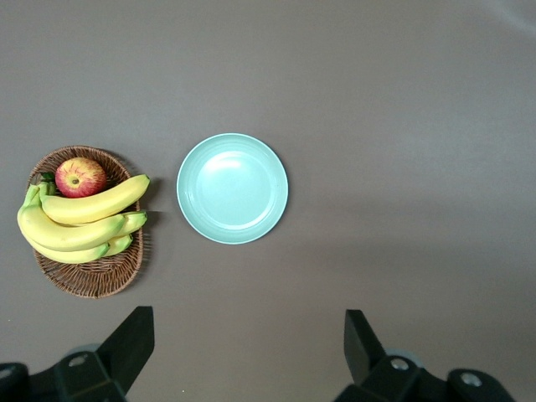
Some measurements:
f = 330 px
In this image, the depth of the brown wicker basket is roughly 61 cm.
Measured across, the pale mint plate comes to 20 cm.
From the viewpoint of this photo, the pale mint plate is 60 cm away.
